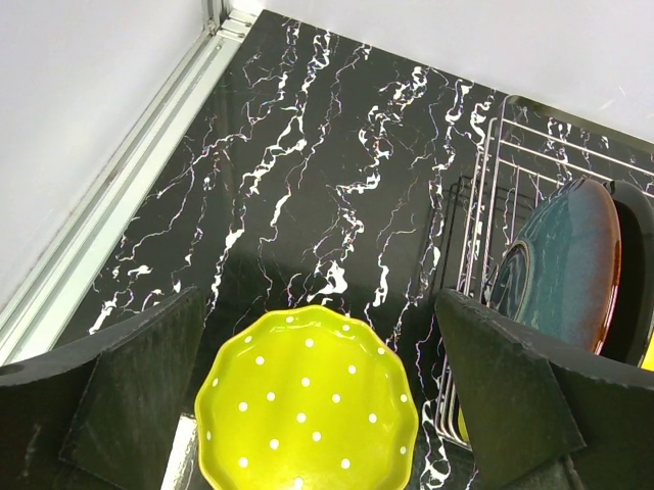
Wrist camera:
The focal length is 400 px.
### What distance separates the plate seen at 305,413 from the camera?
14.0 in, roughly.

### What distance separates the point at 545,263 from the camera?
12.1 in, roughly.

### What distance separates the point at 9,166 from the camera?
14.6 in, roughly.

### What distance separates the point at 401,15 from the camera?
23.2 in, roughly.

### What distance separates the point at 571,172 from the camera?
23.2 in, roughly.

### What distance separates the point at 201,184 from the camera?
18.7 in, roughly.

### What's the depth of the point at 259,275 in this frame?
Approximately 17.1 in.

